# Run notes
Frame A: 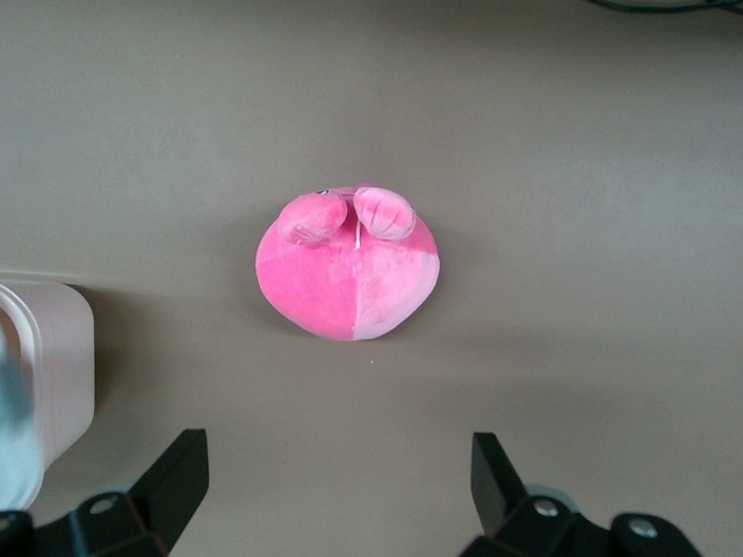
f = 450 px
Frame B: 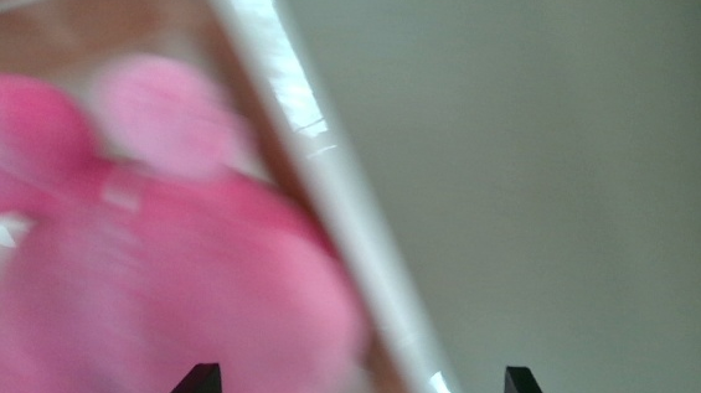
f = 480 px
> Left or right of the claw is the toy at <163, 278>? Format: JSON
{"result": "left"}
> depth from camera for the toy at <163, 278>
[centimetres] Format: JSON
{"result_cm": 22.3}
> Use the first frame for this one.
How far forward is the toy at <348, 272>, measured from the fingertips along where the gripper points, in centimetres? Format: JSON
{"result_cm": 24.6}
